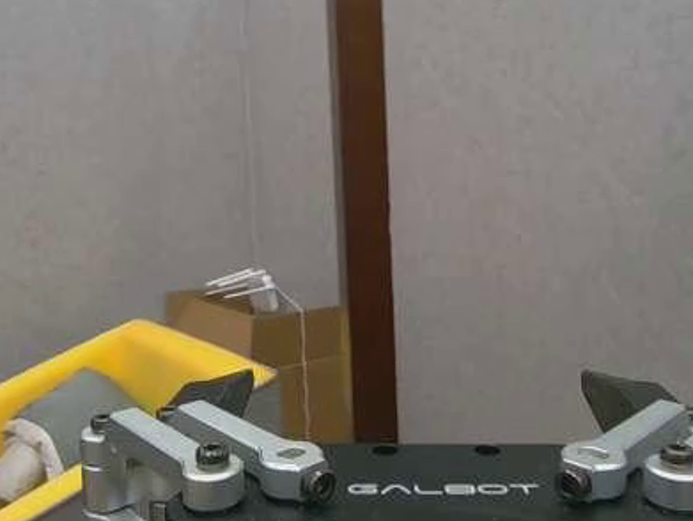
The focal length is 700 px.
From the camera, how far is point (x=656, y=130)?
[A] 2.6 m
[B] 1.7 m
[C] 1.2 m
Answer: [C] 1.2 m
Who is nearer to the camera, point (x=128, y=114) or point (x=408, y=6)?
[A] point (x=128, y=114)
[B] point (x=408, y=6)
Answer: [B] point (x=408, y=6)
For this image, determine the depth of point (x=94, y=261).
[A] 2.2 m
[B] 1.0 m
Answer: [A] 2.2 m
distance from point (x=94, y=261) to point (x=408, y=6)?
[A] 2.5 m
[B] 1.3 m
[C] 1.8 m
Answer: [B] 1.3 m
